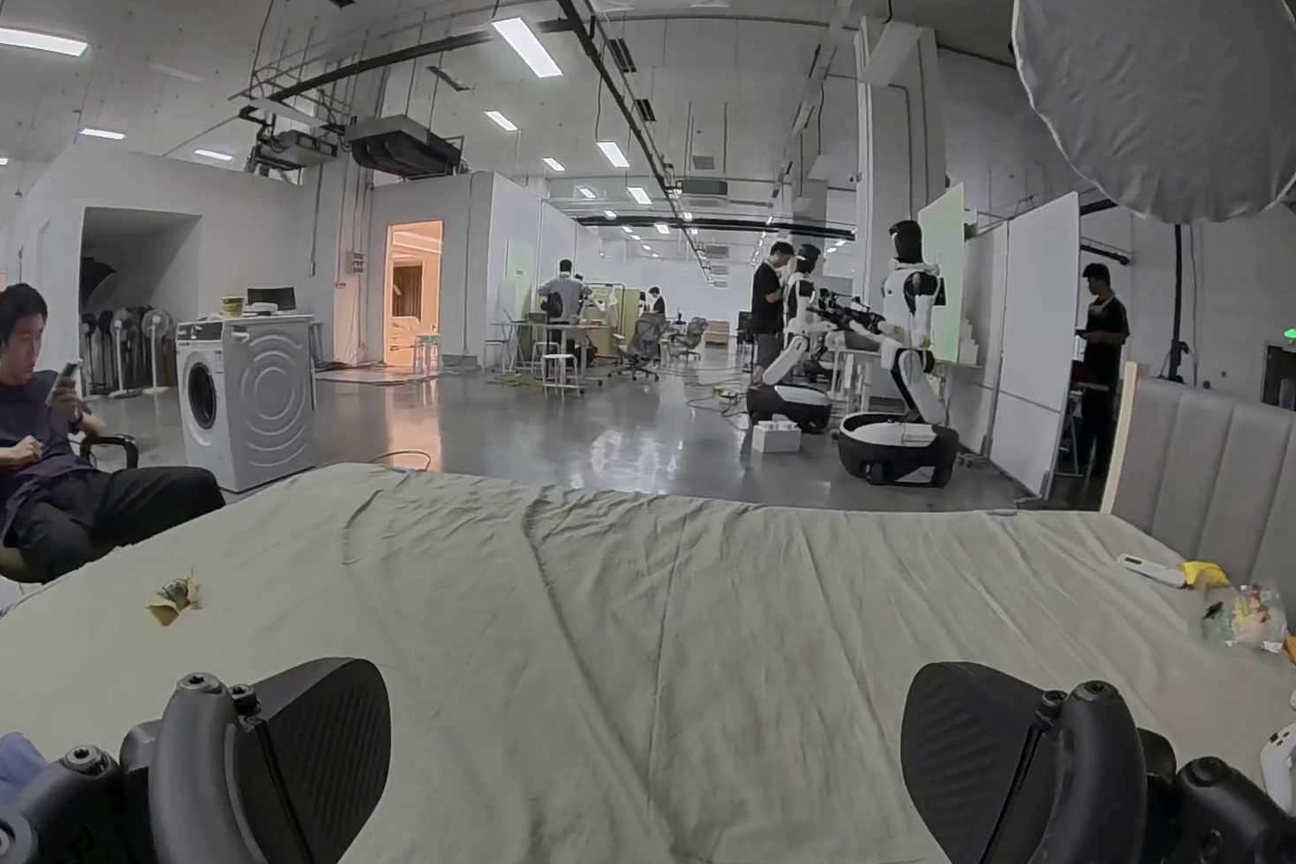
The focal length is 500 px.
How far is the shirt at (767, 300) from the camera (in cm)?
469.7
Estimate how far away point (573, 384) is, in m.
5.465
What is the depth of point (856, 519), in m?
0.929
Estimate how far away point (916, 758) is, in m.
0.083
